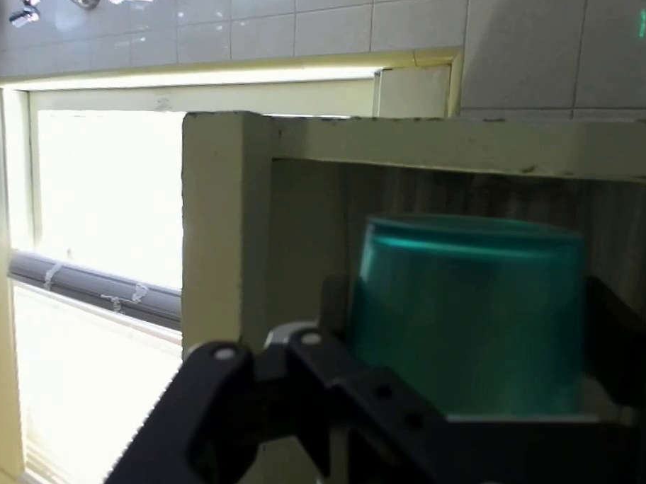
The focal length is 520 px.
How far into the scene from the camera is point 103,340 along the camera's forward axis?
99.7 centimetres

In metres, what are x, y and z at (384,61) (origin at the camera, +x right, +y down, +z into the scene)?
(0.067, -0.195, 0.558)

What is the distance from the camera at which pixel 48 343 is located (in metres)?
1.128

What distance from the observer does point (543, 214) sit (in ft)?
1.078

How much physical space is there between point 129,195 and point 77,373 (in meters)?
0.393

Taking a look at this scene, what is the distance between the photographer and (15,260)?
44.82 inches

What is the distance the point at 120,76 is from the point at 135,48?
0.063 m

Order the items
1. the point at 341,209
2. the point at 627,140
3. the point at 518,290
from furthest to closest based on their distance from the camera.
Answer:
the point at 341,209
the point at 627,140
the point at 518,290

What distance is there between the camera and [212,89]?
785 millimetres

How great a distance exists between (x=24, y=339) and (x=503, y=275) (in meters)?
1.277

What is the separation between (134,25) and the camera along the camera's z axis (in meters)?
0.814

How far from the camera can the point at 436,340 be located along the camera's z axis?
5.68 inches

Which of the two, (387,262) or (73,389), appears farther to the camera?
(73,389)

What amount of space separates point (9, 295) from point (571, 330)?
50.47 inches

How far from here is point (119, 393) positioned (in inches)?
39.08

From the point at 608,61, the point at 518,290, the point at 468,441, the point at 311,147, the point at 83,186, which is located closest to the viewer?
the point at 468,441

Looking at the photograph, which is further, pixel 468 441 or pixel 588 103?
pixel 588 103

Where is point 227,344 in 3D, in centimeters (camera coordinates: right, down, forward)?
(-2.1, 2.3, 11.7)

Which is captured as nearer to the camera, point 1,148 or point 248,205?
point 248,205

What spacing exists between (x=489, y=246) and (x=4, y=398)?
137.0cm

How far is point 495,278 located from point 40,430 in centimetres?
132.6

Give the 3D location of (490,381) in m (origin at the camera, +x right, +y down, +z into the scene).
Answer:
(0.046, 0.039, 0.140)

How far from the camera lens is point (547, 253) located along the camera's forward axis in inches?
5.53
